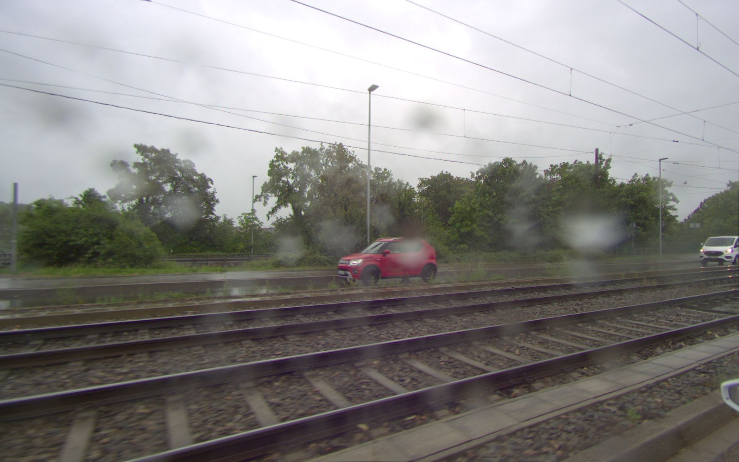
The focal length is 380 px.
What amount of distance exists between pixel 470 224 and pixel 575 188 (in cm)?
2231

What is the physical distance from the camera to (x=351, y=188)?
31.1 m

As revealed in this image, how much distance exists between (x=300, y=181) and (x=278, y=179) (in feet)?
11.9

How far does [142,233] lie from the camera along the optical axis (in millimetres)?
17170

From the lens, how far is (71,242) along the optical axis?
15711 millimetres

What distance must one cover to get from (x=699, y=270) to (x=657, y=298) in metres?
12.3

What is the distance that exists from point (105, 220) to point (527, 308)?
17177mm

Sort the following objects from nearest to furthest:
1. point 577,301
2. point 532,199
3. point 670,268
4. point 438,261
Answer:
point 577,301, point 438,261, point 670,268, point 532,199

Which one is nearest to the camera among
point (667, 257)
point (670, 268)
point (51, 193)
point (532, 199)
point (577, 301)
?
point (577, 301)

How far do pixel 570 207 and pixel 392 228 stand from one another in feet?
82.4

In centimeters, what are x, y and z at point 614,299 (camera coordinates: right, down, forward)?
(579, 151, 907)

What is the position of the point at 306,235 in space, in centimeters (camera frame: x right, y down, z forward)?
(-757, 23, 4345)

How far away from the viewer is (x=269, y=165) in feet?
144

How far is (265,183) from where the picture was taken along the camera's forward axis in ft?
144

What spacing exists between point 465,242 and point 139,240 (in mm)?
17371

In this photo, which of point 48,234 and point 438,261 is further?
point 48,234

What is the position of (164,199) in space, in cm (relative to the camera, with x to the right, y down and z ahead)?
(-1749, -279, 3184)

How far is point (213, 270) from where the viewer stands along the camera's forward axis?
15.0 m

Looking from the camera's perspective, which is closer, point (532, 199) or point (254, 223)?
point (532, 199)

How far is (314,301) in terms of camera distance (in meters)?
8.82

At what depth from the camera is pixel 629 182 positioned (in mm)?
40696

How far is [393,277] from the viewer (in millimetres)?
11268

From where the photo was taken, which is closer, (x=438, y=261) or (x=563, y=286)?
(x=563, y=286)
